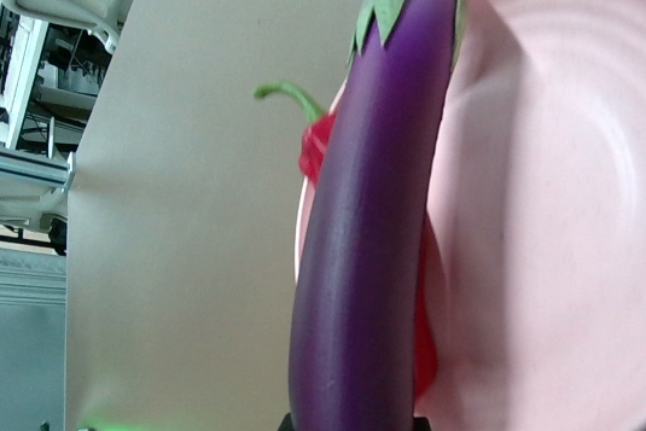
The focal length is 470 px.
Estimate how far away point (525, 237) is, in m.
0.180
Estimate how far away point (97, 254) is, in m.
0.659
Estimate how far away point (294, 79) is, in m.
0.325
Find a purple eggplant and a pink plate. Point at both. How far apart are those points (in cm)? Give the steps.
Purple eggplant: pixel (354, 301), depth ~ 11.6 cm
Pink plate: pixel (598, 198), depth ~ 16.1 cm
Offset in the image plane ~ 8.8 cm
Depth offset = 16.1 - 11.6 = 4.5 cm
Straight-line distance = sqrt(offset in the image plane**2 + depth offset**2) = sqrt(8.8**2 + 4.5**2) = 9.9 cm
